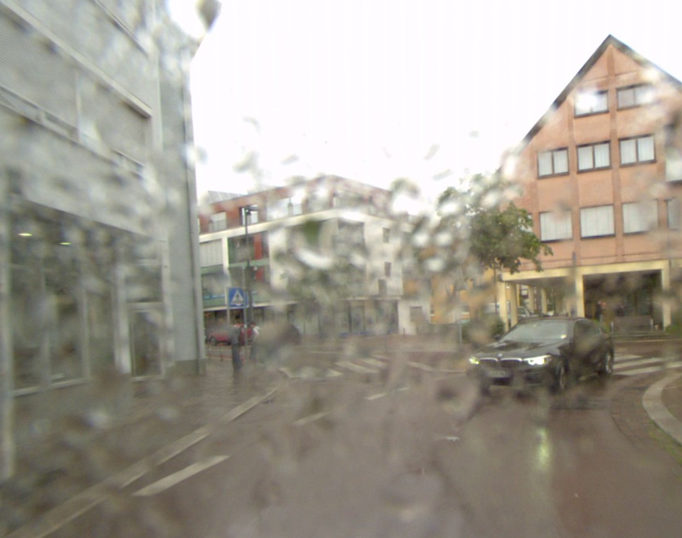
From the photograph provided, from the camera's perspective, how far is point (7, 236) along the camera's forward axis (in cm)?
1015

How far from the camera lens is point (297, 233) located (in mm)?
45381

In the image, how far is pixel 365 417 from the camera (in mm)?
9291

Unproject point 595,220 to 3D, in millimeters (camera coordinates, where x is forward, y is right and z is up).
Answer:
(26523, 12748, 2407)

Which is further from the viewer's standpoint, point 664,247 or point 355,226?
point 355,226

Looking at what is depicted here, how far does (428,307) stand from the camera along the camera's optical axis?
52414 mm

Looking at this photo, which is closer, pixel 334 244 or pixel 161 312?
pixel 161 312

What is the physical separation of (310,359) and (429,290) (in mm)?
29662

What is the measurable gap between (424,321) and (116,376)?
41400 millimetres

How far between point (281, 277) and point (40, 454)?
38.3 m

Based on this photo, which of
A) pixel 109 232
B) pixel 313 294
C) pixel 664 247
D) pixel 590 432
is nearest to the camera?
pixel 590 432

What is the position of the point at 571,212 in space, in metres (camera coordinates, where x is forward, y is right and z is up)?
(27.14, 11.78, 2.86)

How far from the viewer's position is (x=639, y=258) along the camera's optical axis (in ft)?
82.8

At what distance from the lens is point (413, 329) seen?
44.3 m

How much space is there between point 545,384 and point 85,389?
8.59 m

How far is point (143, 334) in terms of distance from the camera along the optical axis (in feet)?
63.3

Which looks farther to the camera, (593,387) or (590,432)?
(593,387)

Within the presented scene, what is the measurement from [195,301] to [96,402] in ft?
27.2

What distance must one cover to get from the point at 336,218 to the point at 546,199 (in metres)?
18.5

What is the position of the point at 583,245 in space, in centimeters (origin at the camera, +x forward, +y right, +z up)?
(2662, 1224, 118)

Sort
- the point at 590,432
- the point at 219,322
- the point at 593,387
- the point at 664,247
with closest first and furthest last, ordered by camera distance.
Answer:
the point at 590,432 < the point at 593,387 < the point at 664,247 < the point at 219,322

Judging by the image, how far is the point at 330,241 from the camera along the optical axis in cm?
4317

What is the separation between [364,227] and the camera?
45186mm
